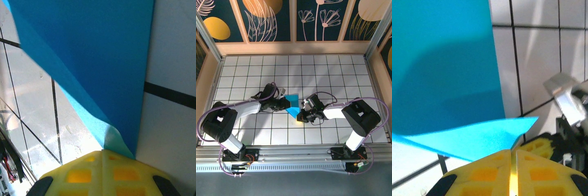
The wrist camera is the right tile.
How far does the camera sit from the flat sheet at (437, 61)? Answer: 12 cm.
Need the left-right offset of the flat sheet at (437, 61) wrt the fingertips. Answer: 5 cm left.
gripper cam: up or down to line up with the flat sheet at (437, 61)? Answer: Up.
